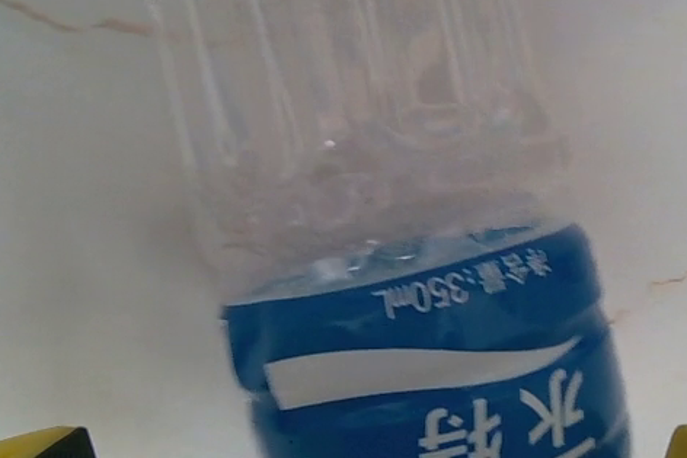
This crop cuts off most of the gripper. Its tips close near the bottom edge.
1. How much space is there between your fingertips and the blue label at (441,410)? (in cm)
2.3 cm.
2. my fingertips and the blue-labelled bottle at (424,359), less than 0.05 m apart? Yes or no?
Yes.
